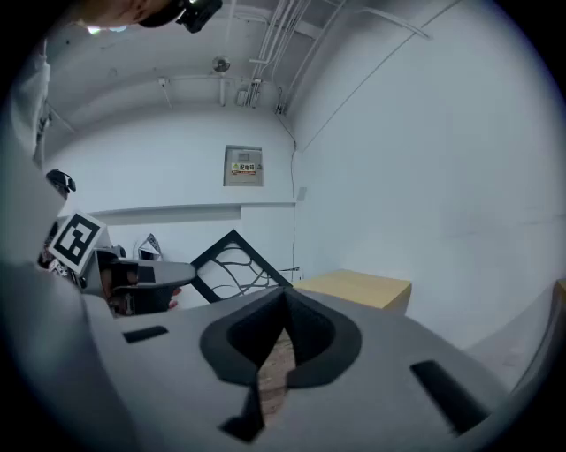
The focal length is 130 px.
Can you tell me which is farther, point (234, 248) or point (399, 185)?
point (399, 185)

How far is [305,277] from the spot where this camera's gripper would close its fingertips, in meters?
1.562

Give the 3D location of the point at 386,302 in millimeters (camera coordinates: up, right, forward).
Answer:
(-333, 428, 433)

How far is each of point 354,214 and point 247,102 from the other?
2071 mm

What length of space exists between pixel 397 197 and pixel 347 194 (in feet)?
1.316

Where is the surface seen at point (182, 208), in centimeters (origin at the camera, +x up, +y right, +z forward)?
(16.8, -115.6, 130.5)

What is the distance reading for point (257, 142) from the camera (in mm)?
1544

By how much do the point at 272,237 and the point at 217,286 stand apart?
132.3cm

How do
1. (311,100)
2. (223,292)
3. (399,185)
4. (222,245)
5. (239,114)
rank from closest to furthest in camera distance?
(223,292), (222,245), (399,185), (311,100), (239,114)

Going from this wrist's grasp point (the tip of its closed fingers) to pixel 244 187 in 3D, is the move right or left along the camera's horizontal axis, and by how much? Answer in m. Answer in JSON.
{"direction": "left", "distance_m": 0.432}

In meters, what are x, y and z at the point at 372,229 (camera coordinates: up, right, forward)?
(-0.043, 0.583, 0.786)

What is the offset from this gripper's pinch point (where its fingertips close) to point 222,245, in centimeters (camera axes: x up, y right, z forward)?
(1.7, -9.3, 9.6)

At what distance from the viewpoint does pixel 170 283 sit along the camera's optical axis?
12.0 centimetres

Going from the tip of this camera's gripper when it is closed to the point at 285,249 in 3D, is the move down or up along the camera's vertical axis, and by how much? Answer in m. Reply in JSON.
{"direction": "down", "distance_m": 0.248}

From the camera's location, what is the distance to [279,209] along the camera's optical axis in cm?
156.6

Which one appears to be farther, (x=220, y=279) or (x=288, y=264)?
(x=288, y=264)

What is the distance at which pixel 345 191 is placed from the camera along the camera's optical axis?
3.250 feet

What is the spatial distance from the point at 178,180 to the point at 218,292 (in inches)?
62.48

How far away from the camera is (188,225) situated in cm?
130.9

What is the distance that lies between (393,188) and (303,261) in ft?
4.013

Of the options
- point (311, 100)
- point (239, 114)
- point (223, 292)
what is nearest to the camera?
point (223, 292)

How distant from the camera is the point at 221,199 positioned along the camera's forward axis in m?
1.326

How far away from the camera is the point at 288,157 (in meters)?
1.643

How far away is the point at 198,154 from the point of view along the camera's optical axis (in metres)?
1.301

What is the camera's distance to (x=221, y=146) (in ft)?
4.581

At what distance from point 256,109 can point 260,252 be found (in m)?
2.031

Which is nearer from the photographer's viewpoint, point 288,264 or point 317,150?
point 317,150
